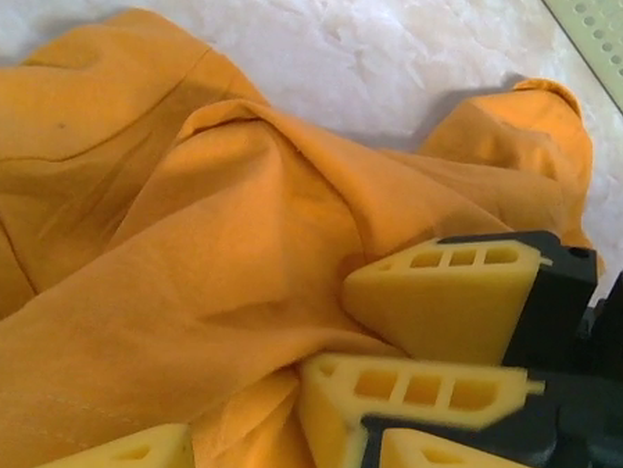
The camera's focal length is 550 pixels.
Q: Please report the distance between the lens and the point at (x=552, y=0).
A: 49.3cm
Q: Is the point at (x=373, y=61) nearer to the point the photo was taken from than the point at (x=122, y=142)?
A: no
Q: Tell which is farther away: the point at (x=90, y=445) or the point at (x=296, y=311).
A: the point at (x=296, y=311)
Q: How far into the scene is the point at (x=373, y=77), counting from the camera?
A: 33.7cm
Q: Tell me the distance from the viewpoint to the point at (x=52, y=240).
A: 16.6cm
